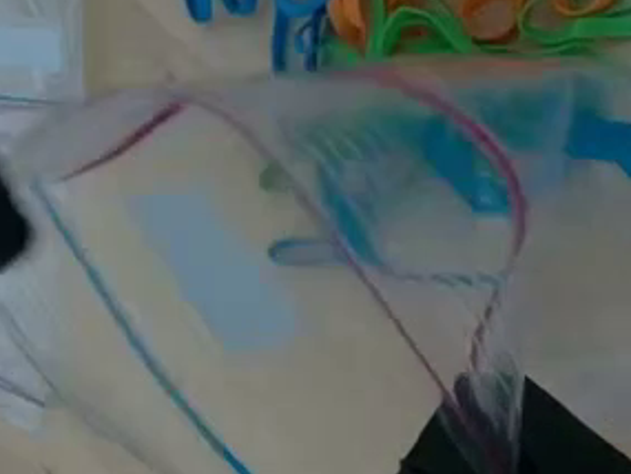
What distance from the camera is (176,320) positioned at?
1.200 feet

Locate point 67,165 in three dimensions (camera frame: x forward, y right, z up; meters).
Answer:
(0.390, -0.122, 0.035)

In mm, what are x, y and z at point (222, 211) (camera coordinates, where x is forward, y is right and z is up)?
(340, -40, 11)

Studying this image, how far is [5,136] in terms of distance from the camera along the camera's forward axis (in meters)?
0.410

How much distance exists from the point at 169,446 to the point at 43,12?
8.81 inches

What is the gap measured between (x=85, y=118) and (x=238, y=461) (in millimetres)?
184

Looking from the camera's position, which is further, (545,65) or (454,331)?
(454,331)

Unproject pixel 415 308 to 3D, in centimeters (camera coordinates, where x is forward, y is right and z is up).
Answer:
(29.2, 4.2, -3.0)

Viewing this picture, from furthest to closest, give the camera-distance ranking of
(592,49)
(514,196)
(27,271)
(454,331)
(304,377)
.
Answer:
(27,271) > (304,377) > (454,331) > (514,196) > (592,49)

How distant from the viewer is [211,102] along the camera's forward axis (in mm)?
335

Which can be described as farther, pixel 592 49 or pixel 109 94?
pixel 109 94

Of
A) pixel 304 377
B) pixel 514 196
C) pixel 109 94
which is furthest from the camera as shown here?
pixel 109 94

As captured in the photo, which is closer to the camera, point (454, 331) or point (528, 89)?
point (528, 89)

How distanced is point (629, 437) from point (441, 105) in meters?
0.144

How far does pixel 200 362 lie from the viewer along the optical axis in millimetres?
361

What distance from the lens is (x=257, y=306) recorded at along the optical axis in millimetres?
337

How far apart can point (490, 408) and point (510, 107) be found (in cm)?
18.7

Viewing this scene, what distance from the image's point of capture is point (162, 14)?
343mm

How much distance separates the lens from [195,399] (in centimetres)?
36.6

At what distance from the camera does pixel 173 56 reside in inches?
13.53

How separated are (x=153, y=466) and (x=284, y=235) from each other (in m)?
0.155

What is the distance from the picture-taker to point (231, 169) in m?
0.334

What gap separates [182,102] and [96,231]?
8.7 centimetres
